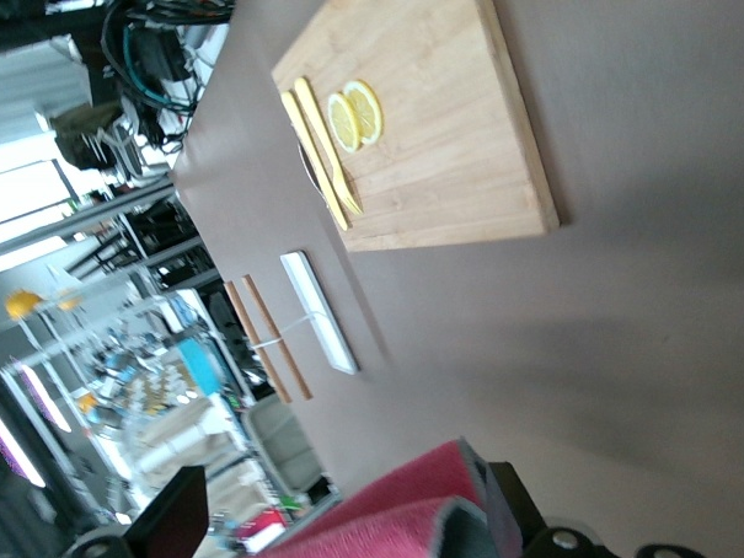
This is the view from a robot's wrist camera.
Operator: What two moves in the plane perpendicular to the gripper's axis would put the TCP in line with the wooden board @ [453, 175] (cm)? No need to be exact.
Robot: The alignment correction needed for the wooden board @ [453, 175] in the end effector's frame is 7 centimeters right and 13 centimeters up.
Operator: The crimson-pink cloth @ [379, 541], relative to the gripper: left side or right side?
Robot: That's right.
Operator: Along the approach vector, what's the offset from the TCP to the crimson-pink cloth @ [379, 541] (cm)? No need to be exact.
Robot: Estimated 2 centimeters.
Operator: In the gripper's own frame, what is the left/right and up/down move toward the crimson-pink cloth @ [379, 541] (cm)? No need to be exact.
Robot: The gripper should go 1 centimeter right and 4 centimeters down.
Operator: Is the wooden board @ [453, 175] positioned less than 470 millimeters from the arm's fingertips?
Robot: yes
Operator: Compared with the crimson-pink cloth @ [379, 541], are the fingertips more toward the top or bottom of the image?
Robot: The fingertips are nearer the top of the image than the crimson-pink cloth @ [379, 541].
